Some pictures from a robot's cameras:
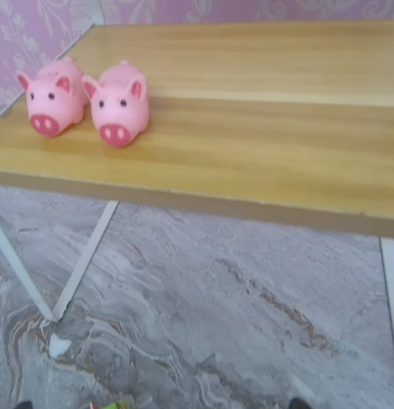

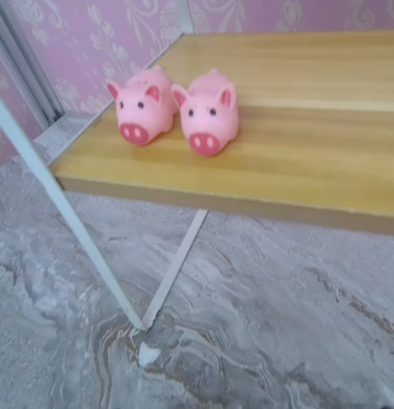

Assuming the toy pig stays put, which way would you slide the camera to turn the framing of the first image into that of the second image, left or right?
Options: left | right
left
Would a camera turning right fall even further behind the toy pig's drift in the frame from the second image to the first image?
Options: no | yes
yes
